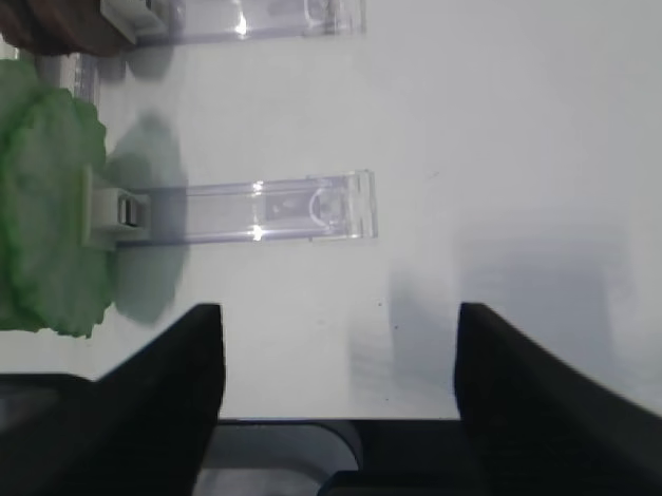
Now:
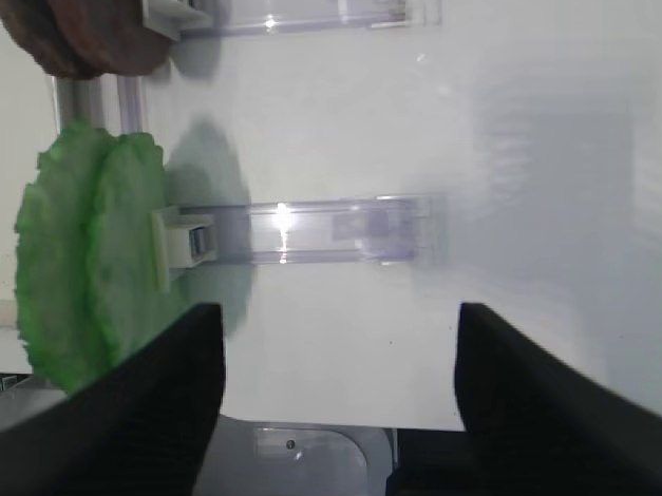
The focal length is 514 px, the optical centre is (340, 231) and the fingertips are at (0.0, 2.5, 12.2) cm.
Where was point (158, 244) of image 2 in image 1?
[85, 197]
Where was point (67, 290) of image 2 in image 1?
out of view
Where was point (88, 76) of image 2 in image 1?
[44, 49]
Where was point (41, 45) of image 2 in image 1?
[4, 8]
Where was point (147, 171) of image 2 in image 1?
[85, 133]
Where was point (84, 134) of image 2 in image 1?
[25, 71]
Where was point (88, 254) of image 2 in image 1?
[6, 155]
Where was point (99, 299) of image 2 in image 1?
[10, 200]
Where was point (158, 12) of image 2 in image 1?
[117, 8]
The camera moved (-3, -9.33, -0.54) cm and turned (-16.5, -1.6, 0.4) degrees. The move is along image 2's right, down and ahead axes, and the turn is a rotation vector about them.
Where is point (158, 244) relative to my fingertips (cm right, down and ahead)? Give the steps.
Same point in image 1: (85, 197)
Lens distortion: small
Corrected for the turn = (85, 197) rotated by (16.5, 1.6, -0.4) degrees = (87, 45)
Parallax in y = 45 - 244 = -199 px
Pixels from centre = 45 - 231 = -186 px
Depth = (focal length * move down - pixels from centre * move ahead) / parallax = (514 * (-9.33) - (-186) * (-0.54)) / (-199) = (-4795.62 - 100.44) / (-199) = -4896.06 / (-199) = 24.6 cm
Right of the camera = (x - centre x) * depth / focal length = (158 - 340) * 24.6 / 514 = -8.7 cm
Down from the camera = (y - centre y) * depth / focal length = (244 - 231) * 24.6 / 514 = 0.6 cm
Offset = (right, down, depth) - fingertips = (-8.7, 0.6, 24.6) - (0.0, 2.5, 12.2) = (-8.7, -1.9, 12.4) cm
Between the fingers? no
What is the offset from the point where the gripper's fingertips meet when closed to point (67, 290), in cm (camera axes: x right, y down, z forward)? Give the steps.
Same point in image 1: out of view, so can't triangulate
Depth by eye ~ 18.7 cm
Right of the camera = (x - centre x) * depth / focal length = (67 - 340) * 18.7 / 514 = -9.9 cm
Down from the camera = (y - centre y) * depth / focal length = (290 - 231) * 18.7 / 514 = 2.1 cm
Offset = (right, down, depth) - fingertips = (-9.9, 2.1, 18.7) - (0.0, 2.5, 12.2) = (-9.9, -0.4, 6.5) cm
Between the fingers? no
